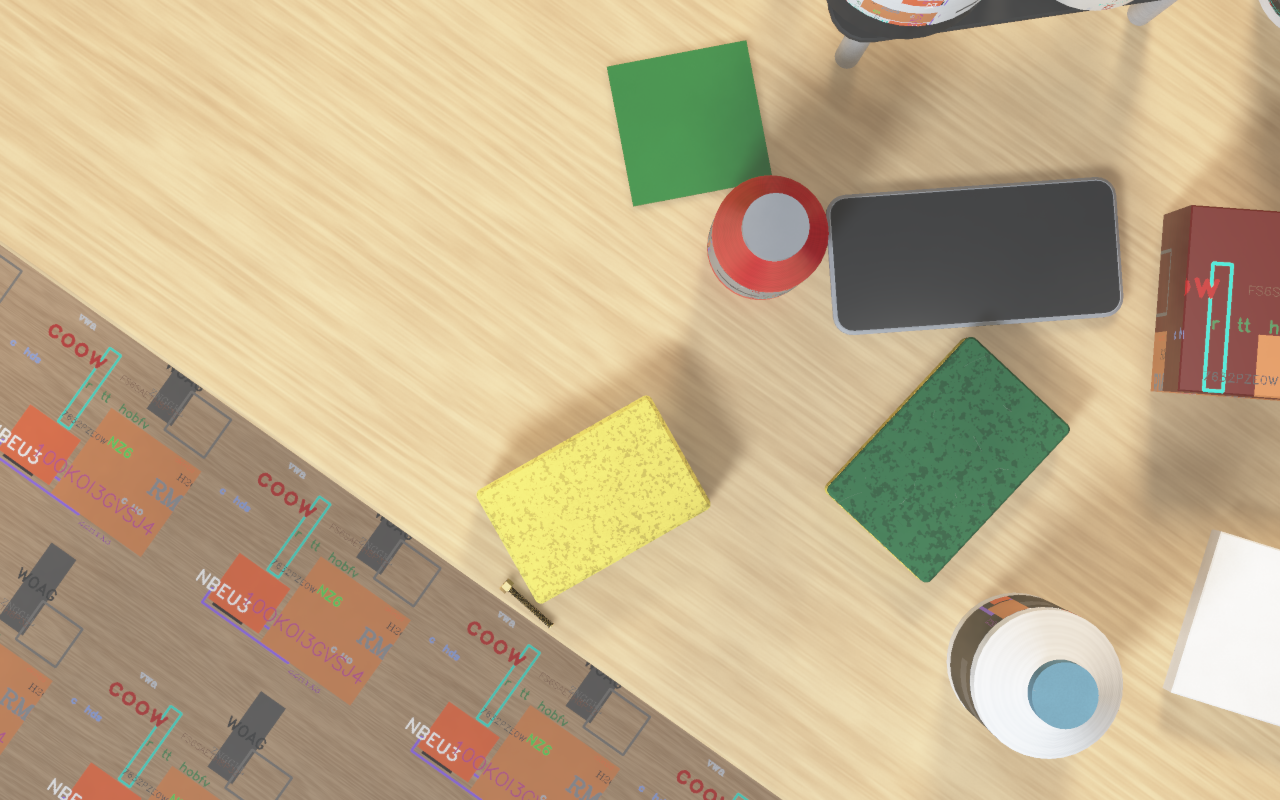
**Question:** Tell me if the sponge at 593,499 would slide into a 0.1 feet opening without touching the sides. Answer in JSON.
**Answer:** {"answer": false}

**Question:** Would a 0.4 feet slot accommodate the bottle at 1035,675 widthwise? Answer in JSON.
**Answer:** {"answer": true}

**Question:** The sponge at 593,499 — depth? Give it in feet. Roughly is fine. Answer in JSON.
**Answer:** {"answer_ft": 4}

**Question:** How far is the bottle at 1035,675 from me, looking through this camera? Give it in feet. Roughly is fine. Answer in JSON.
**Answer:** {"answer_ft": 4}

